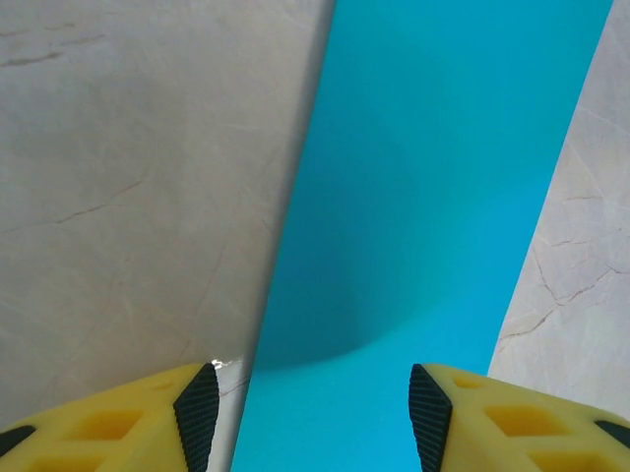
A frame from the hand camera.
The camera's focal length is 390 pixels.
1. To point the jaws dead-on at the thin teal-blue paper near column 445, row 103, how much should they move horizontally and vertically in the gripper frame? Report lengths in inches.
Right: 1.4 inches, up: 2.3 inches.
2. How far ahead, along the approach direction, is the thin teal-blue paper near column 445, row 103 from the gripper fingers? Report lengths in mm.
Around 43 millimeters.
